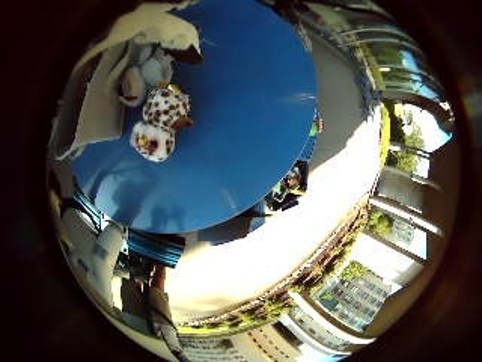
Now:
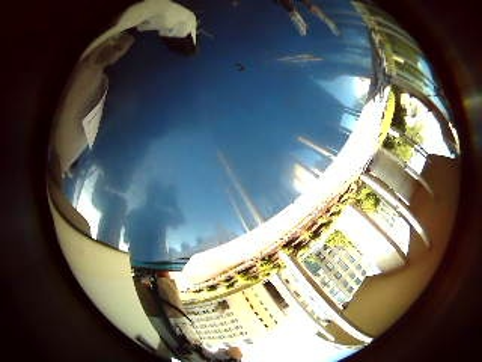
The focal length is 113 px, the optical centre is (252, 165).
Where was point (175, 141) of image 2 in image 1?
[190, 151]
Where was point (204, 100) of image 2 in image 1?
[200, 139]
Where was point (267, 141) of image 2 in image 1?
[224, 154]
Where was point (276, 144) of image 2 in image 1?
[230, 156]
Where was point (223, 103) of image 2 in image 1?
[206, 140]
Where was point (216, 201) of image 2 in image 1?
[202, 181]
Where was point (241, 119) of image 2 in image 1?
[212, 146]
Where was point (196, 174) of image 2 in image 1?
[195, 165]
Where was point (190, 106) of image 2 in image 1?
[196, 141]
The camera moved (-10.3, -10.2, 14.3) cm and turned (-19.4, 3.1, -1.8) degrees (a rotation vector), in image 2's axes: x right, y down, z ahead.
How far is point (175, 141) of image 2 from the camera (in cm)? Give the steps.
Same point in image 1: (190, 151)
Lens distortion: too large to triangulate
Depth ~ 7.6 cm
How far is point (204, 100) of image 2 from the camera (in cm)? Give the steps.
Same point in image 1: (200, 139)
Lens distortion: too large to triangulate
Depth ~ 7.2 cm
